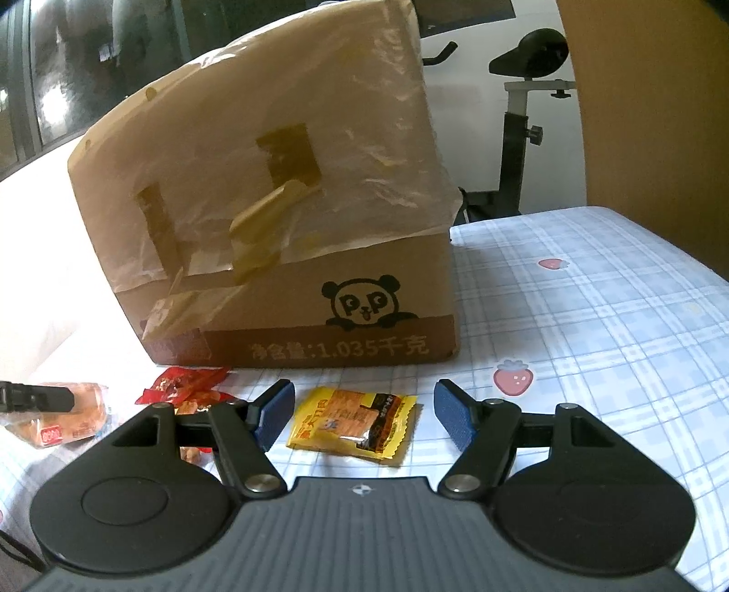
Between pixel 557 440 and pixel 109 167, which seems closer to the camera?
pixel 557 440

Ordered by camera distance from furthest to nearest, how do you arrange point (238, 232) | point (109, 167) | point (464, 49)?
point (464, 49) > point (109, 167) > point (238, 232)

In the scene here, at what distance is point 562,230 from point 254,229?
1.129 feet

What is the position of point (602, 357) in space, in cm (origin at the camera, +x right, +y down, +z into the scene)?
(14.7, 3.4, 16.9)

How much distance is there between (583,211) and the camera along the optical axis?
0.38 metres

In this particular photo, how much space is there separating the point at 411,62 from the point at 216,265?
0.16m

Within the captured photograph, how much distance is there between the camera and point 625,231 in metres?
0.30

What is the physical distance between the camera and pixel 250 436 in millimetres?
76

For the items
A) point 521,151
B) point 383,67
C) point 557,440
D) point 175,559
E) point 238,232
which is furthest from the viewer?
point 521,151

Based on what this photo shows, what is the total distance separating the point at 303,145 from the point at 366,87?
0.04 m

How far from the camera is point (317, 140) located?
0.15 m

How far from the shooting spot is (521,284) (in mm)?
267

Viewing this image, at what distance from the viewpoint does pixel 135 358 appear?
0.32 m

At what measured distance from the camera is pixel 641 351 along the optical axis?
0.16 metres

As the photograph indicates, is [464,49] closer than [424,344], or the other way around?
[424,344]

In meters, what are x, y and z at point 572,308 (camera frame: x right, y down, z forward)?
(0.155, 0.005, 0.218)

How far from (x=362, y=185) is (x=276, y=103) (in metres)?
0.06

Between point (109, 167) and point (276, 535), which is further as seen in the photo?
point (109, 167)

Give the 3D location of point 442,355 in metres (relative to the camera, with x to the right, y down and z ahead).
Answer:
(0.049, 0.034, 0.206)

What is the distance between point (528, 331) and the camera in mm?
212

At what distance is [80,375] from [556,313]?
51.8 centimetres

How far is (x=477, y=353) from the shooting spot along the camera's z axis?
0.21 meters

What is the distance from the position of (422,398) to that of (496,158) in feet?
3.63
